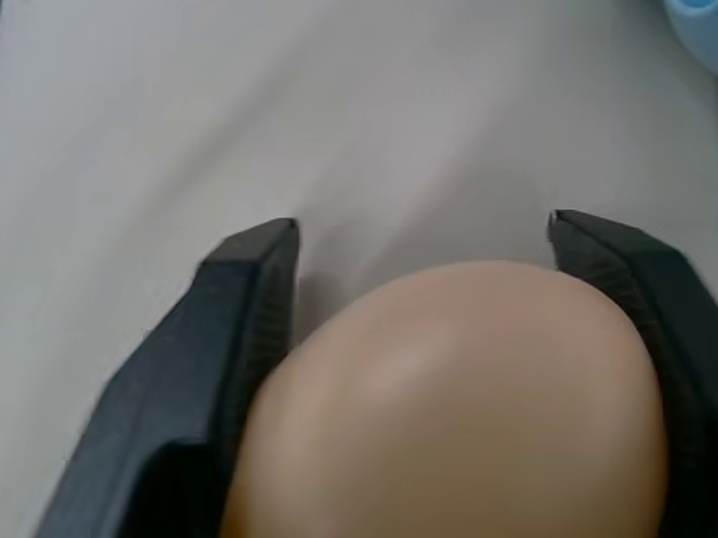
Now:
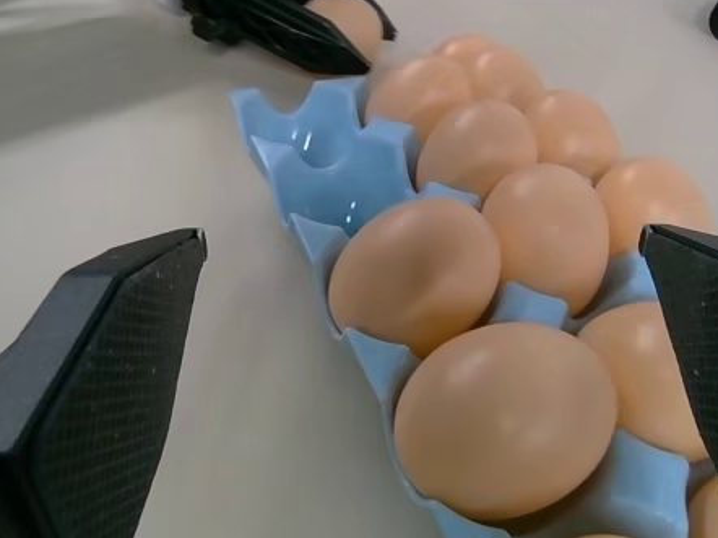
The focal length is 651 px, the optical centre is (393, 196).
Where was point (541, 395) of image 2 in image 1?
out of view
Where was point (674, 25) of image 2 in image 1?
out of view
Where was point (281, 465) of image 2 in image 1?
[500, 36]
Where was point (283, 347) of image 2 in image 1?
out of view
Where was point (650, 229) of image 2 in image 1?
on the gripper
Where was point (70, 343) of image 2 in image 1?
on the gripper
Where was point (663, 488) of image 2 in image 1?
out of view
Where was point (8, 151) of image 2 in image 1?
out of view
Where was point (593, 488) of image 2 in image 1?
out of view
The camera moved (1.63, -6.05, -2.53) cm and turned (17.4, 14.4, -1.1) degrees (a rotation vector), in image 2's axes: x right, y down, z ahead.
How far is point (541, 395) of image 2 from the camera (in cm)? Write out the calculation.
In image 1: out of view, so can't triangulate
Estimated depth ~ 14.0 cm
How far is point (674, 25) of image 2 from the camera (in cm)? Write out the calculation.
In image 1: out of view, so can't triangulate
Estimated depth ~ 50.7 cm
